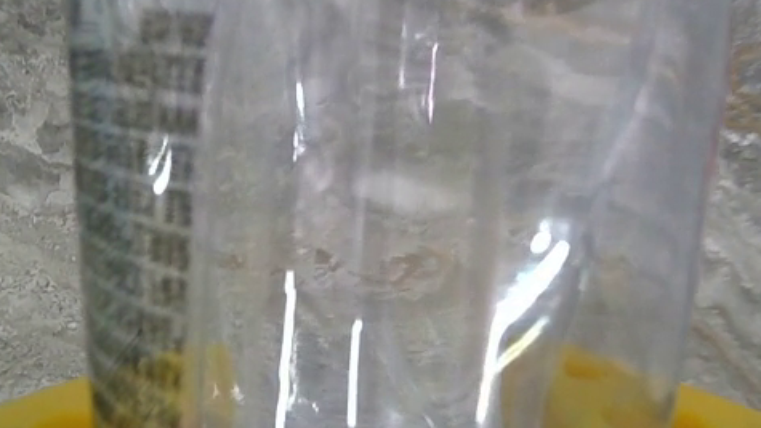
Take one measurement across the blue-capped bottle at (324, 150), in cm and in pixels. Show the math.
Physical span ≈ 21.7 cm
Opposite edges: (76, 150), (712, 150)
Span in the image = 712 − 76 = 636 px
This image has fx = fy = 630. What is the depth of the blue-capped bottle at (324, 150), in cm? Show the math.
Distance from the camera = focal length × physical span ÷ span in the image = 630 × 21.7 ÷ 636 = 21.5 cm
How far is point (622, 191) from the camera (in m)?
0.217
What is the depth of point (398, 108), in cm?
21.2
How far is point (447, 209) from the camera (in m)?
0.212
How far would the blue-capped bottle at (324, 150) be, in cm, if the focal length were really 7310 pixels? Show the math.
Distance from the camera = focal length × physical span ÷ span in the image = 7310 × 21.7 ÷ 636 = 249.4 cm
